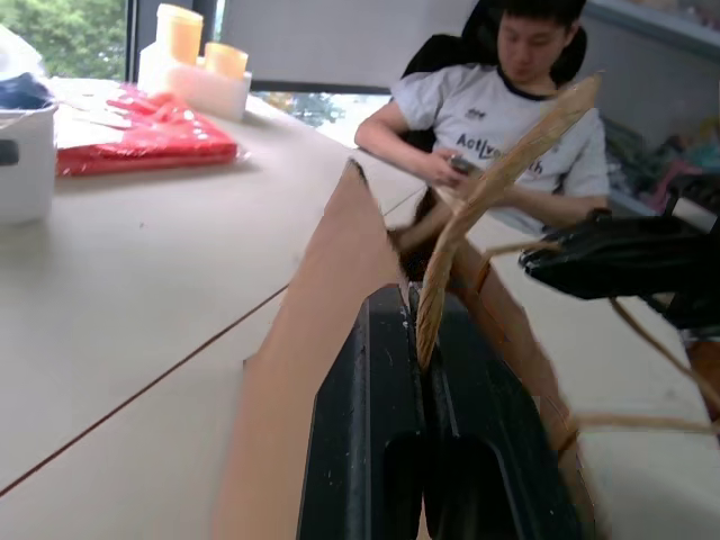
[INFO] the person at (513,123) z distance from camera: 0.995m.
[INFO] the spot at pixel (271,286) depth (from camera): 0.367m.
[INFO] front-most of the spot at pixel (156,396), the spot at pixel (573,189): The spot at pixel (156,396).
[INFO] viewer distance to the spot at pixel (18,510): 0.179m.
